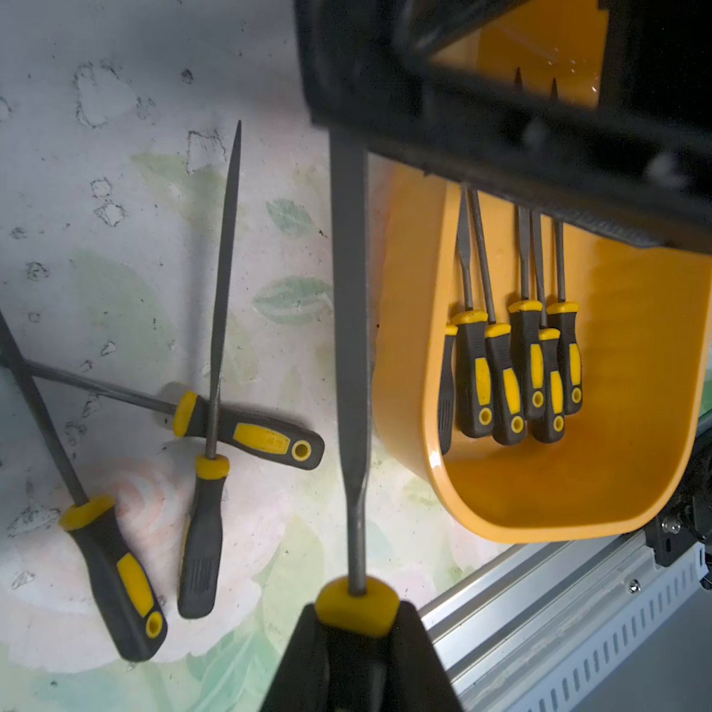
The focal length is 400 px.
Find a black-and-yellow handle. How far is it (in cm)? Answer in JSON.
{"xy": [122, 591], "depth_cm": 13.9}
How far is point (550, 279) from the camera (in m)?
0.228
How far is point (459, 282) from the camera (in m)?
0.200
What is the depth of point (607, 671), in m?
0.292
